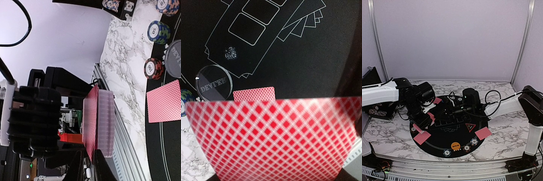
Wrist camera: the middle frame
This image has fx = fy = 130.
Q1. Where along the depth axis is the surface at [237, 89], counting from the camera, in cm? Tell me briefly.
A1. The surface at [237, 89] has a depth from the camera of 18.8 cm.

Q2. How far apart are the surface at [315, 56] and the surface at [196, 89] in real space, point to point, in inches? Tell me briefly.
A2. The surface at [315, 56] and the surface at [196, 89] sit about 7.5 in from each other.

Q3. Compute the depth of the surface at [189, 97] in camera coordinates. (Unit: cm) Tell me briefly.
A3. The z-distance from the camera to the surface at [189, 97] is 17.6 cm.

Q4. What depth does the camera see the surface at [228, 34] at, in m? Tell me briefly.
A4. The estimated depth of the surface at [228, 34] from the camera is 0.165 m.

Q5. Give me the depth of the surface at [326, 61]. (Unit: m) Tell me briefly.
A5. Relative to the camera, the surface at [326, 61] sits at a depth of 0.179 m.

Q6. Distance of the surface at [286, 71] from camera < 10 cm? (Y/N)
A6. N

